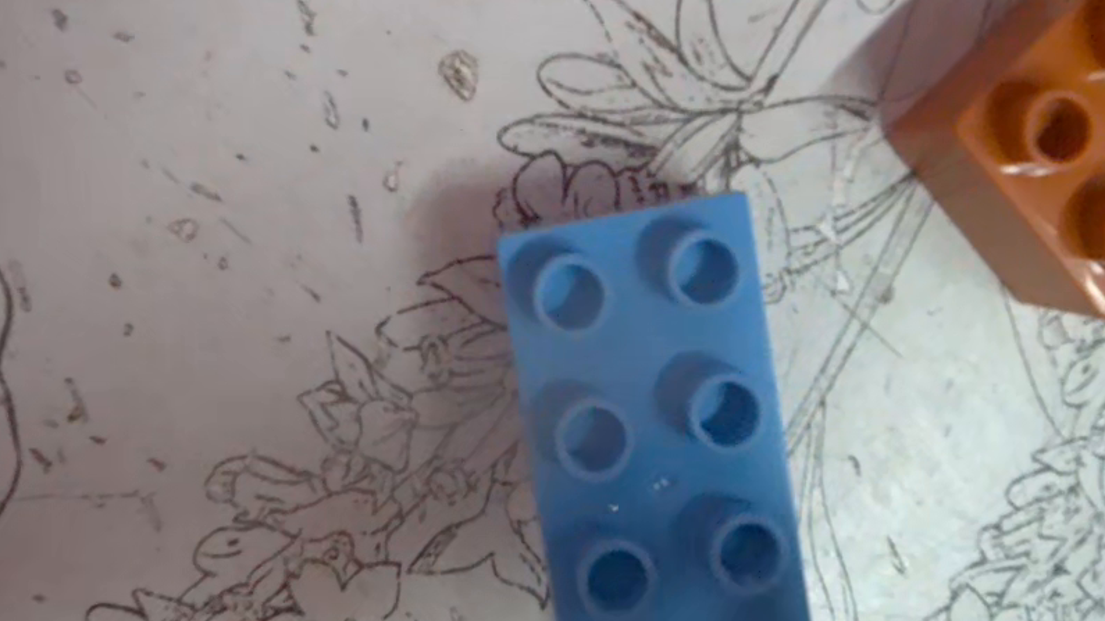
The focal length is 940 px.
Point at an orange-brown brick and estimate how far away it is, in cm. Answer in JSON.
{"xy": [1089, 141], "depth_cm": 11.4}
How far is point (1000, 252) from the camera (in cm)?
13.1
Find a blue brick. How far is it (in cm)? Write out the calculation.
Location: (634, 291)
Edges: (537, 498), (785, 462)
Span in the image = √((785 - 537)² + (498 - 462)²) = 251 px
Real span ≈ 3.1 cm
Depth = focal length × real span / span in the image = 940 × 3.1 / 251 = 11.6 cm
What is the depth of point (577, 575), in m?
0.112
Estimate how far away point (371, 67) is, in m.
0.131
